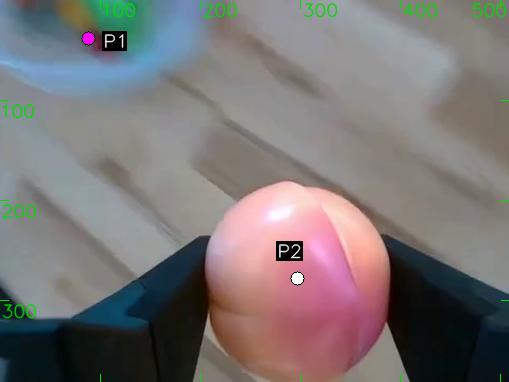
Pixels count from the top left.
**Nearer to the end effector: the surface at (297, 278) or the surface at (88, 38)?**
surface at (297, 278)

